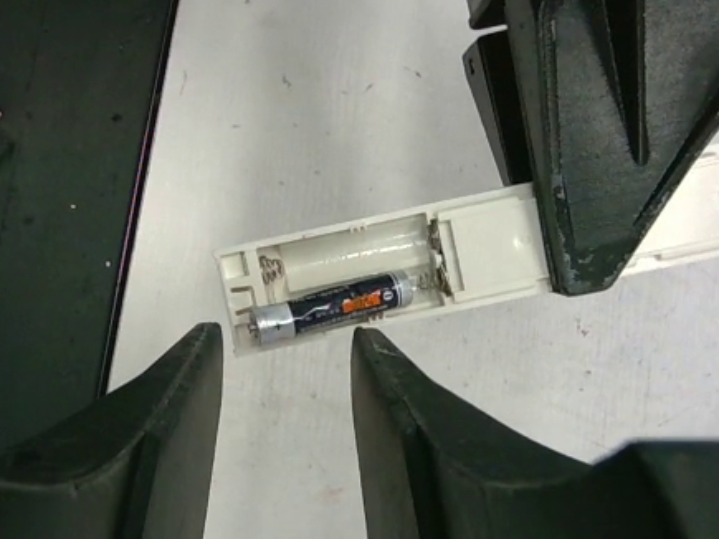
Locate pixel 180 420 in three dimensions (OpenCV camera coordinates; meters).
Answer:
(-0.027, 0.023, 0.096)

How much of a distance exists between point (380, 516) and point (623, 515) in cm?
7.5

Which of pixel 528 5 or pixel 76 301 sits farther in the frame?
pixel 76 301

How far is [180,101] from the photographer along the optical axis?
1.123 ft

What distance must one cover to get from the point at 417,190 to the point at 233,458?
0.179 m

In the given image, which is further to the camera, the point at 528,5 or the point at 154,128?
the point at 154,128

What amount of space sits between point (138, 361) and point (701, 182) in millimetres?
260

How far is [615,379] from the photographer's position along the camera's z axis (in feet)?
1.331

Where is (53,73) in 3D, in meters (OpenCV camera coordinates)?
(-0.159, -0.102, 0.322)

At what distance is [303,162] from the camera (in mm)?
360

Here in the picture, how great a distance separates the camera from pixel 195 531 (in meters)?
0.114

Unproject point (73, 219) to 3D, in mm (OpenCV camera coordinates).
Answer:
(-146, -26, 320)

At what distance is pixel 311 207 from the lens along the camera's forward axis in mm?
359

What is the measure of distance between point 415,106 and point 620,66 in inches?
9.08

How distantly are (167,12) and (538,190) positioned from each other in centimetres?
26.0

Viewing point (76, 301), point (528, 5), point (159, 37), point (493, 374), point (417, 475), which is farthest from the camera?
point (493, 374)

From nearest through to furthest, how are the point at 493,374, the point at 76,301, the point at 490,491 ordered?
1. the point at 490,491
2. the point at 76,301
3. the point at 493,374

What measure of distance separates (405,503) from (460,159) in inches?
12.72

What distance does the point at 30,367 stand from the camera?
307mm

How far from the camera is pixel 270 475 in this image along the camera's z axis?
339mm

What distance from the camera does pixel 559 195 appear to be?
0.533 ft

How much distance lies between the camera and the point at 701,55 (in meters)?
0.160

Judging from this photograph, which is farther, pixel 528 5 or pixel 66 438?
pixel 528 5
